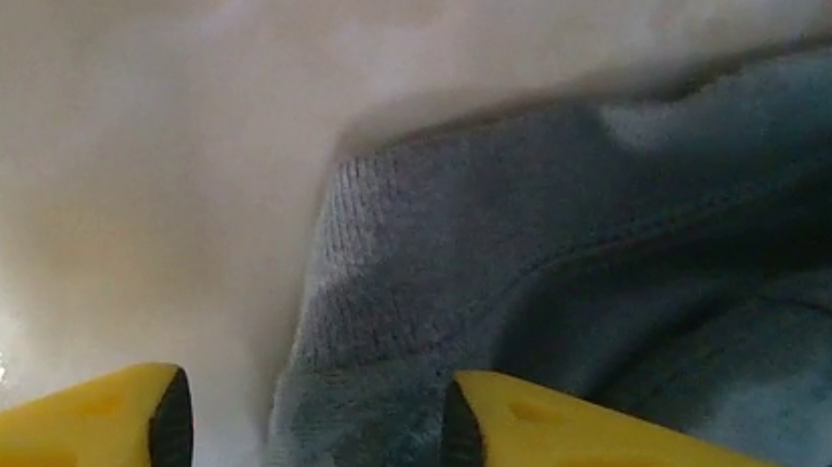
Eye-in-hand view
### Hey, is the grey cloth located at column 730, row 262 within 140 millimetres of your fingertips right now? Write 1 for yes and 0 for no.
1

